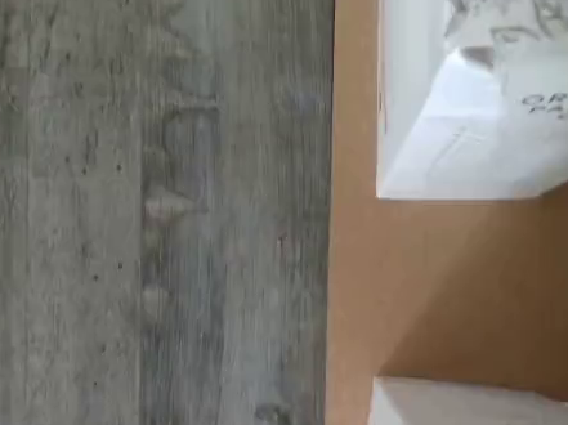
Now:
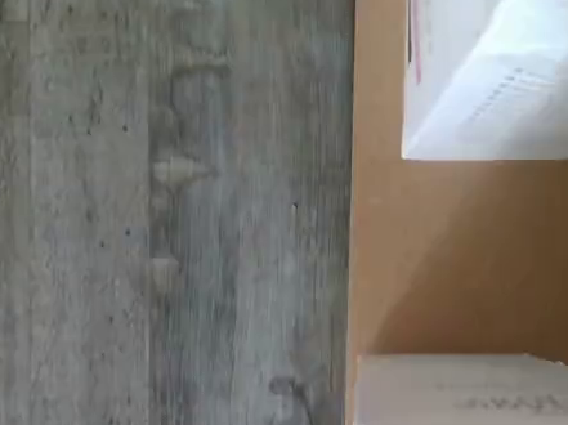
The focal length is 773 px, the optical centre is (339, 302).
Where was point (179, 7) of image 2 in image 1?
[171, 54]
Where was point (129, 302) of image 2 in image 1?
[121, 332]
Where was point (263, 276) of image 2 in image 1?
[249, 307]
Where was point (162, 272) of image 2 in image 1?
[153, 303]
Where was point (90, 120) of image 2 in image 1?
[86, 160]
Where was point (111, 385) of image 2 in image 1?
[103, 413]
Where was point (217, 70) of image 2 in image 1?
[206, 113]
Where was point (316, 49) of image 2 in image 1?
[300, 93]
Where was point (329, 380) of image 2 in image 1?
[312, 408]
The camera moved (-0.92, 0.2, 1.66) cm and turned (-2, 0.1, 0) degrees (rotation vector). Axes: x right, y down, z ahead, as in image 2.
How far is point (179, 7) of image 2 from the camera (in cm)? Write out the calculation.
Match in image 1: (171, 54)
Lens distortion: small
Without the rotation = (171, 54) rotated by (2, -0.1, 0) degrees = (168, 24)
Disparity in y = 24 - 7 = 17 px
Pixels from centre = 24 - 302 = -278 px
Depth = (focal length · move down - pixels from centre · move ahead) / disparity = (773 · 0.2 - (-278) · 1.66) / 17 = (154.6 - (-461.48)) / 17 = 616.08 / 17 = 36.2 cm
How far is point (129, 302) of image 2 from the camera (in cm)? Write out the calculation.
Match in image 1: (121, 332)
Lens distortion: small
Without the rotation = (121, 332) rotated by (2, -0.1, 0) degrees = (120, 305)
Disparity in x = 120 - 129 = -9 px, too small to triangulate
Estimated depth ≈ 36.7 cm
